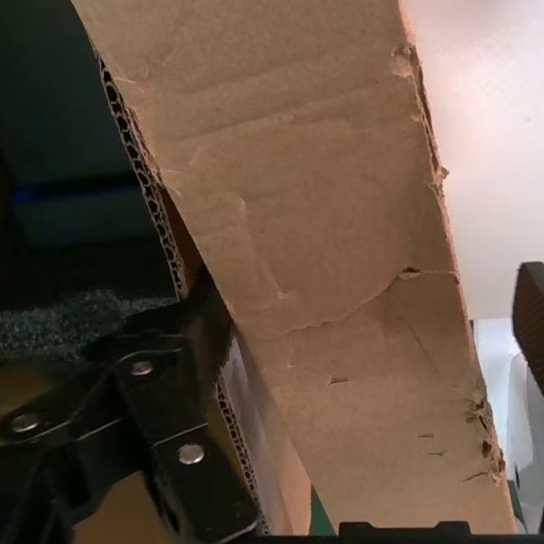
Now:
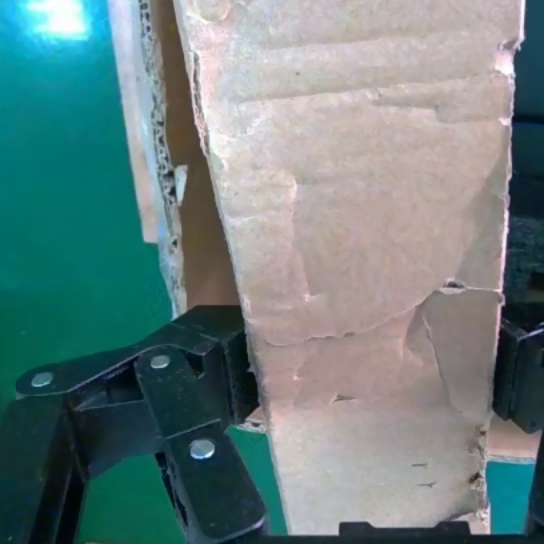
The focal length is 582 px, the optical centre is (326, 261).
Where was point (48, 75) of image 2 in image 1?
out of view
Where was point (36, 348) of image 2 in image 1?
out of view
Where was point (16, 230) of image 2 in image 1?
out of view
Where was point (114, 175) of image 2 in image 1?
out of view
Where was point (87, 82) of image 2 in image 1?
out of view
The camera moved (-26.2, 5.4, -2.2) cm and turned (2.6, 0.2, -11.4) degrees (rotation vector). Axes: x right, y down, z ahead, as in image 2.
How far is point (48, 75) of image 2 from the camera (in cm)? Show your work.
In image 1: out of view, so can't triangulate
Estimated depth ≈ 116.8 cm
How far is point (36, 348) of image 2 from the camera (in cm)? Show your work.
In image 1: out of view, so can't triangulate
Estimated depth ≈ 156.1 cm
